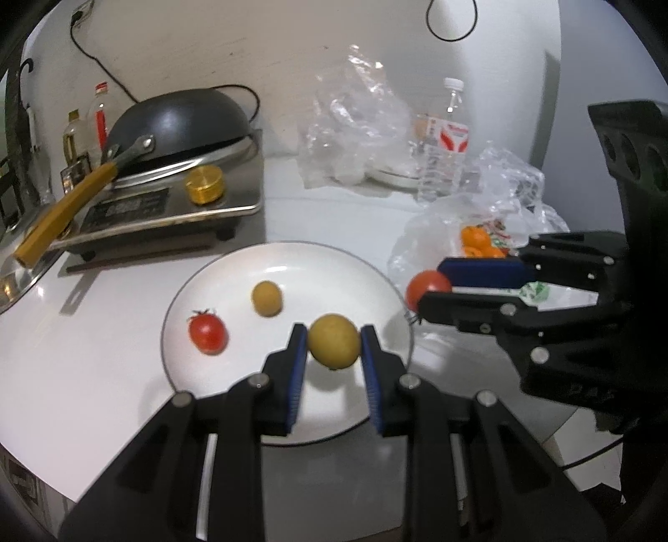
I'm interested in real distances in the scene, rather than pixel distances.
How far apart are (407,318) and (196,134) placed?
1.184 ft

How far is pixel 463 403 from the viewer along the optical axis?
67 mm

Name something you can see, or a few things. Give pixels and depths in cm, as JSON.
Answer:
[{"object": "small yellow-brown fruit", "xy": [266, 298], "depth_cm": 18.6}, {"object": "upturned wok", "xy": [180, 125], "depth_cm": 27.8}, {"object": "stove", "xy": [167, 204], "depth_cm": 21.6}, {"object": "white plate", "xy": [378, 277], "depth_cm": 20.8}, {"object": "yellow-brown round fruit", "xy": [334, 341], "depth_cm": 10.6}, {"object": "cherry tomato", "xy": [208, 332], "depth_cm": 15.5}]

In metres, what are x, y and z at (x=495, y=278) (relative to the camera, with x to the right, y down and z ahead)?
(0.092, 0.005, 0.123)

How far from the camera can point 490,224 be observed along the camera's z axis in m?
0.315

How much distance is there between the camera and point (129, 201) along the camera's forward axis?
214mm

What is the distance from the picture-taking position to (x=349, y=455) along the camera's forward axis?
0.125 metres

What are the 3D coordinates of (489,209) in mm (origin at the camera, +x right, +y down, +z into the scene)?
(212, -82, 291)

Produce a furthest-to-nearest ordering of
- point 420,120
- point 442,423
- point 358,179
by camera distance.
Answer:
point 358,179, point 420,120, point 442,423

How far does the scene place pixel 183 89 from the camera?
1.404 feet

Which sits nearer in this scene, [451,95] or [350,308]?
[350,308]

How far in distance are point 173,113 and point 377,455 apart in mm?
458

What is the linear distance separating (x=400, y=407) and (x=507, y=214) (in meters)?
0.343

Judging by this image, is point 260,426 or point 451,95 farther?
point 451,95

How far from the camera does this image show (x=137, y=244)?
25.1cm

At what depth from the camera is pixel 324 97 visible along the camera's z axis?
0.349 metres

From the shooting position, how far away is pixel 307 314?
0.666 feet

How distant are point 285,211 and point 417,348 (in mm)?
258
